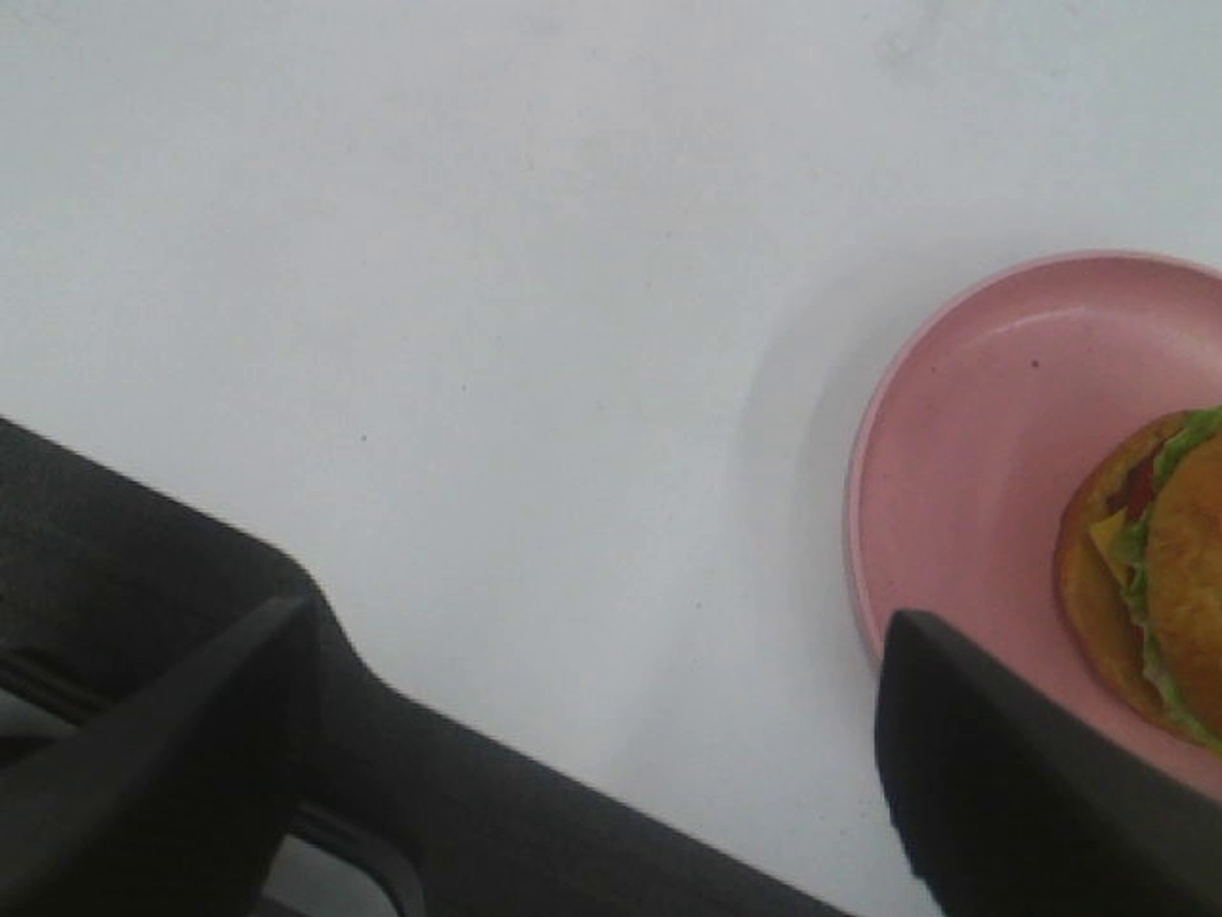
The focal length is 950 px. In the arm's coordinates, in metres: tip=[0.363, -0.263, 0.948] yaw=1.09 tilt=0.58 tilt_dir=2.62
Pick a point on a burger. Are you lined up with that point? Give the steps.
Burger: pixel (1165, 583)
Spot straight below the gripper: (577, 645)
Error right in the image ≈ 0.157 m
Error up in the image ≈ 0.019 m
Image right, in the arm's axes = (cos(yaw), sin(yaw)) = (cos(1.09), sin(1.09)) = (0.462, 0.887)
Image up, in the arm's axes = (-sin(yaw), cos(yaw)) = (-0.887, 0.462)
Move = error right × image right + error up × image up = 0.157 × (0.462, 0.887) + 0.019 × (-0.887, 0.462) = (0.056, 0.148) m
Target = tip + move = (0.363, -0.263) + (0.056, 0.148) = (0.419, -0.115) m
Distance to move = √(0.056² + 0.148²) = 0.158 m
Lined up (within 0.02 m)? 0.158 ≥ 0.02, so no
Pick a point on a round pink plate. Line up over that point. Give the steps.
Round pink plate: pixel (955, 440)
Spot straight below the gripper: (577, 645)
Error right in the image ≈ 0.131 m
Error up in the image ≈ 0.071 m
Image right, in the arm's axes = (cos(yaw), sin(yaw)) = (cos(1.09), sin(1.09)) = (0.462, 0.887)
Image up, in the arm's axes = (-sin(yaw), cos(yaw)) = (-0.887, 0.462)
Move = error right × image right + error up × image up = 0.131 × (0.462, 0.887) + 0.071 × (-0.887, 0.462) = (-0.002, 0.149) m
Target = tip + move = (0.363, -0.263) + (-0.002, 0.149) = (0.361, -0.114) m
Distance to move = √((-0.002)² + 0.149²) = 0.149 m
Lined up before moving (within 0.02 m)? 0.149 ≥ 0.02, so no
